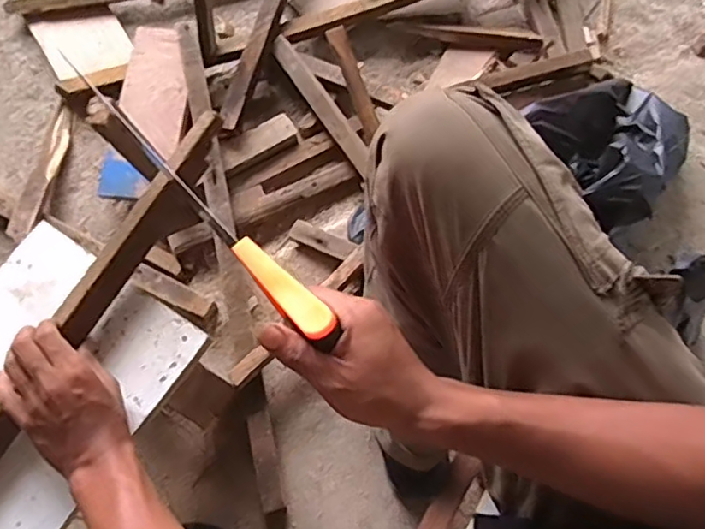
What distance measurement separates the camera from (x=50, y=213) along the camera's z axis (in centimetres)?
89.9

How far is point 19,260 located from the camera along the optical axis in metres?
0.615

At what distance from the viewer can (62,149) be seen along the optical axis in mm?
917

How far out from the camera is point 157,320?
0.591 meters

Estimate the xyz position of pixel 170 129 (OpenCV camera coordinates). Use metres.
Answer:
(-0.271, -0.201, 0.903)

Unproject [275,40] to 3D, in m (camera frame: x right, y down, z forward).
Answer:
(-0.121, -0.350, 0.944)

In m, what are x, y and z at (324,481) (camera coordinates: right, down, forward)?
(-0.036, 0.280, 0.793)

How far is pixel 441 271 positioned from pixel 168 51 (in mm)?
680

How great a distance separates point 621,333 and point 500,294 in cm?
8.6

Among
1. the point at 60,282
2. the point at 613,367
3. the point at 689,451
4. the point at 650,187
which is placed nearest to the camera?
the point at 689,451

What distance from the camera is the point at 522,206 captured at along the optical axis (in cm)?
42.8

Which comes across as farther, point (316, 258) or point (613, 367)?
point (316, 258)

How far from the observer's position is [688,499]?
38.9 cm

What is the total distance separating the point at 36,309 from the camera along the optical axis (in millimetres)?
602

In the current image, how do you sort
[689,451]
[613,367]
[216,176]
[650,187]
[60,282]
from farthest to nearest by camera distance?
[216,176]
[650,187]
[60,282]
[613,367]
[689,451]

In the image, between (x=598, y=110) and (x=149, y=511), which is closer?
(x=149, y=511)

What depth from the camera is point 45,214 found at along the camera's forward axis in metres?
0.887

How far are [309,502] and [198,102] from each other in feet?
1.876

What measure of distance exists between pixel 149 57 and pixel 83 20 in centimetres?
17.5

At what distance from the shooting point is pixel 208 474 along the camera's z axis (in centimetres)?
79.4

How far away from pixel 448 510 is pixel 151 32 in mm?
812

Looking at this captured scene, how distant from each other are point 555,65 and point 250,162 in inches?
19.28

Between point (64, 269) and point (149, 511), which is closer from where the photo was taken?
point (149, 511)
